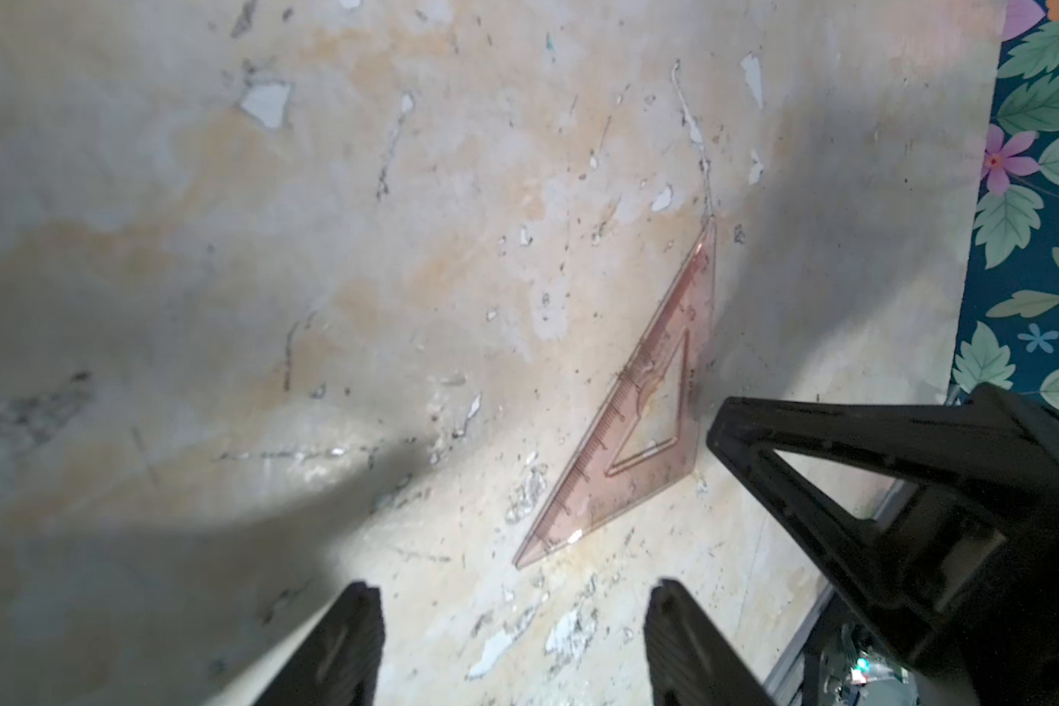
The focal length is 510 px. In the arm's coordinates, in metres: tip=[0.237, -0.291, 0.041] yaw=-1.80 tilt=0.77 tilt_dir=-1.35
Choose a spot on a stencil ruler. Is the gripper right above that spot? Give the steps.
Stencil ruler: at (603, 483)
Where the gripper would land: (437, 535)
Offset right in the image ≈ 0.059 m
Offset up in the image ≈ -0.007 m, ignoring height (the point only appears above the landing spot because of the viewpoint)
Image right, in the arm's axes = (cos(yaw), sin(yaw)) = (cos(-1.80), sin(-1.80)) = (-0.227, -0.974)
Image up, in the arm's axes = (-sin(yaw), cos(yaw)) = (0.974, -0.227)
Move = offset right × image right + offset up × image up = 0.059 × (-0.227, -0.974) + (-0.007) × (0.974, -0.227) = (-0.020, -0.056) m
New position = tip + move = (0.237, -0.291) + (-0.020, -0.056) = (0.217, -0.347) m
Length of the move = √((-0.020)² + (-0.056)²) = 0.059 m
Lined up (within 0.02 m)? 0.059 ≥ 0.02, so no
